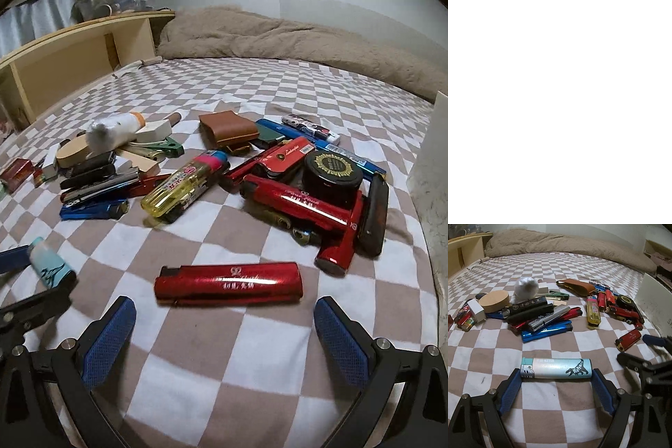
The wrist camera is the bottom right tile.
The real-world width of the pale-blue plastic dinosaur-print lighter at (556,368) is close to twenty-three millimetres.
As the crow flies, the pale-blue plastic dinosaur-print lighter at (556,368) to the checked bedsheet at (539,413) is fifty-two millimetres.
